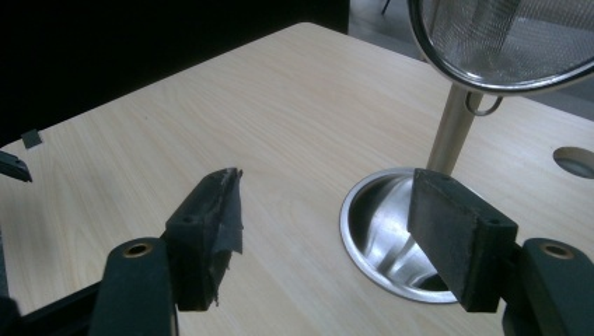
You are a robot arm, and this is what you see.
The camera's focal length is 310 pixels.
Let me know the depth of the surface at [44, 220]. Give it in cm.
33.3 centimetres
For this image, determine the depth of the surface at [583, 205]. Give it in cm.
28.8 centimetres
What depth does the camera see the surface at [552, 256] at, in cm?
6.1 centimetres
